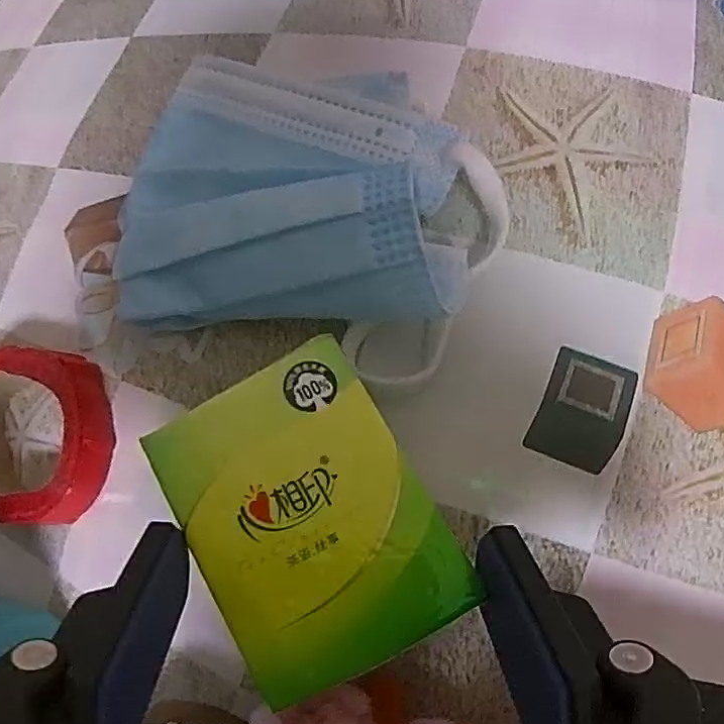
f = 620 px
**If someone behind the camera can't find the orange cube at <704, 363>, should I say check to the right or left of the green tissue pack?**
right

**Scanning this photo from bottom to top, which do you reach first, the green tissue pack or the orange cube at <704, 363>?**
the green tissue pack

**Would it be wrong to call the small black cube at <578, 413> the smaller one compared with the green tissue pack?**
no

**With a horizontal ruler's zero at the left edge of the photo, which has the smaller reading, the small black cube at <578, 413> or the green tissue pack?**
the green tissue pack

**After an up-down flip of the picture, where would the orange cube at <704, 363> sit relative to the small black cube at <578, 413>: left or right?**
right

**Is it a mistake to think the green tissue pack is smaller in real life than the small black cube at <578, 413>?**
yes

